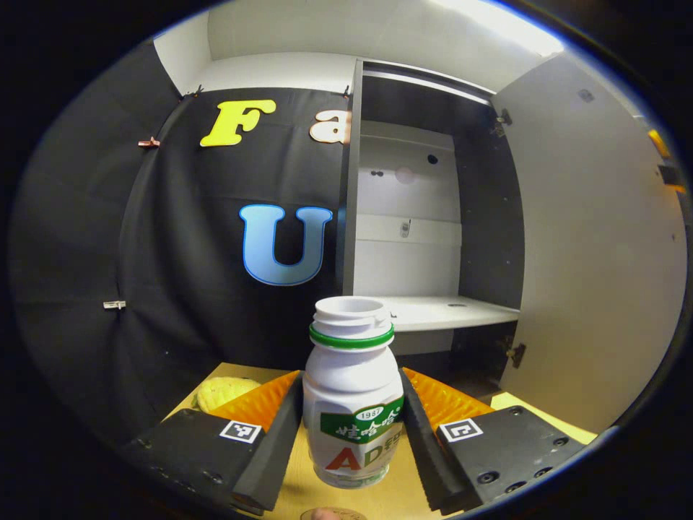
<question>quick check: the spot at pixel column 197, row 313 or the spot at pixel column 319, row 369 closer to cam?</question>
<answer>The spot at pixel column 319, row 369.</answer>
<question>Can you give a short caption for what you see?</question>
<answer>A gripper holds a drink bottle in front of an open cabinet and a black cloth with colorful letters.</answer>
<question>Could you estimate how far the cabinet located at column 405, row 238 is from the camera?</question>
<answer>62.0 centimeters.</answer>
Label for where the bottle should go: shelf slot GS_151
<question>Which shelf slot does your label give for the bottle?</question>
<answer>Shelf slot GS_151</answer>
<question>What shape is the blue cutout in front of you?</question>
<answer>It is shaped like the letter U.</answer>
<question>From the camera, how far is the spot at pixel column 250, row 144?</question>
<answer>73.6 centimeters.</answer>
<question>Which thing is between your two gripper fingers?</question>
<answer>A white bottle with a green ring around its neck is between your gripper fingers.</answer>
